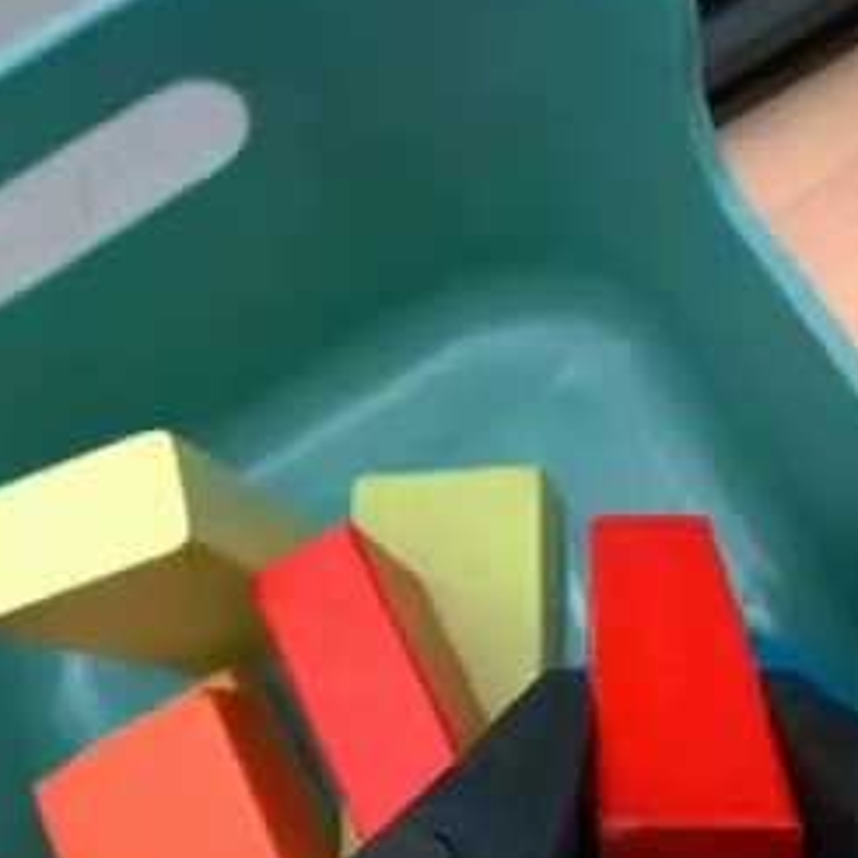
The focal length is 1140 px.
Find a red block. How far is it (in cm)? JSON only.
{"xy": [698, 824], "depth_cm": 7.9}
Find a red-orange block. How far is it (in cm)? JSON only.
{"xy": [183, 821], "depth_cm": 14.7}
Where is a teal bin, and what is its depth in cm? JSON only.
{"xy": [471, 278], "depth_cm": 17.9}
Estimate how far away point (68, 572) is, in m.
0.124
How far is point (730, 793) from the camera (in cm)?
8.2
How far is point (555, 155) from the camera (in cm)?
15.5
